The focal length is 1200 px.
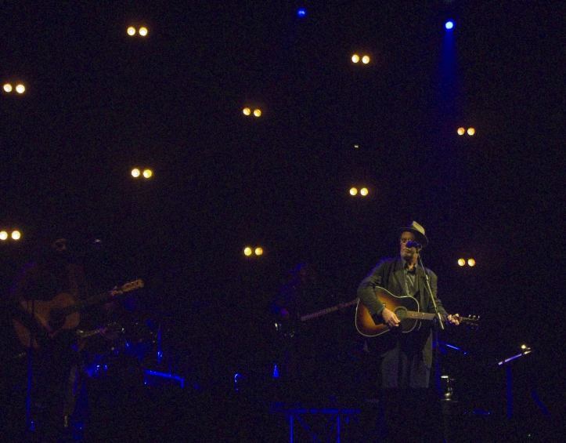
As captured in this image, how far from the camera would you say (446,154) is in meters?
16.7

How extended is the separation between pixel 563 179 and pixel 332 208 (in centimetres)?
310

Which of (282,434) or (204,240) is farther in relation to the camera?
(204,240)

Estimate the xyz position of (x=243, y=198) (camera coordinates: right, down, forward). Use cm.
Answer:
(-52, -30, 1561)

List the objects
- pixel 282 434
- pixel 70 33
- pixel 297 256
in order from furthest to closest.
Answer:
pixel 297 256 > pixel 70 33 > pixel 282 434

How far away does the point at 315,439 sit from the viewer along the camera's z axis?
37.3 feet

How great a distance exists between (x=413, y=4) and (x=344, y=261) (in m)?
3.61

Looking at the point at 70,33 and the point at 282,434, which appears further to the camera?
the point at 70,33

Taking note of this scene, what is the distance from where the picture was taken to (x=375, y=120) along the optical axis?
1648 centimetres

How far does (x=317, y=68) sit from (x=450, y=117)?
212 centimetres

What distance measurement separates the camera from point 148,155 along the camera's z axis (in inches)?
578

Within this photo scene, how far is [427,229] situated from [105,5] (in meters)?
5.50

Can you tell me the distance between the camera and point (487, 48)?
1644 centimetres

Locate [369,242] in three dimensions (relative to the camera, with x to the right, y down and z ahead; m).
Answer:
(1.20, 0.29, 16.61)

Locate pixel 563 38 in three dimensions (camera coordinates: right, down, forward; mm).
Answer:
(3722, -2422, 15914)

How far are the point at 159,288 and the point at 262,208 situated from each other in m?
1.71

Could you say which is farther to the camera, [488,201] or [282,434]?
[488,201]

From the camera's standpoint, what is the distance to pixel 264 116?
15.8 metres

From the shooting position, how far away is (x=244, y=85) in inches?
608

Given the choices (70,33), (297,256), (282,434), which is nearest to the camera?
(282,434)

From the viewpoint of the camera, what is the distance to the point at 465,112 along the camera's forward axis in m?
16.7

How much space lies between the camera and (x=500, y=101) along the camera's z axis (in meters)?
16.5

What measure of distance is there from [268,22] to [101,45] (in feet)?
7.85
